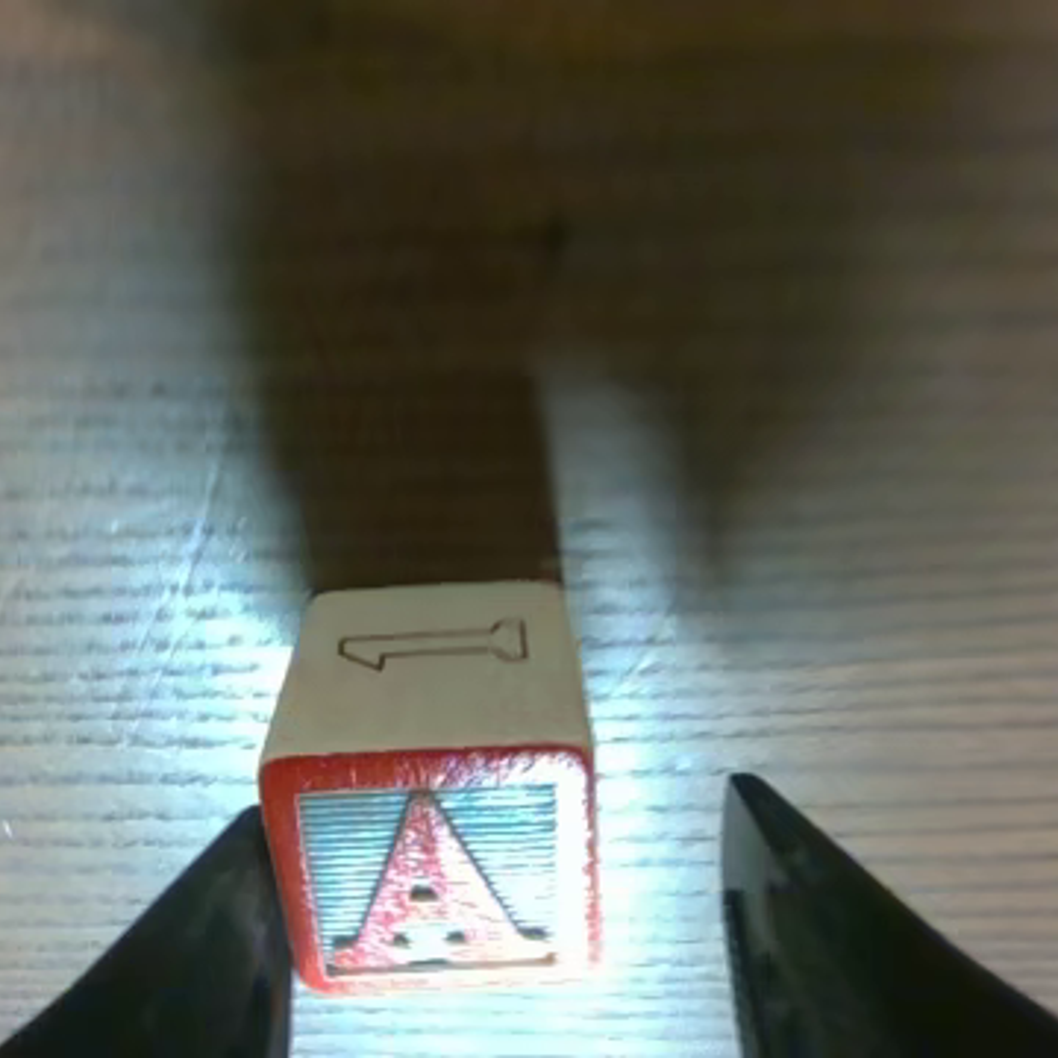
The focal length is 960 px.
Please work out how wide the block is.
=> Roughly 2.9 centimeters.
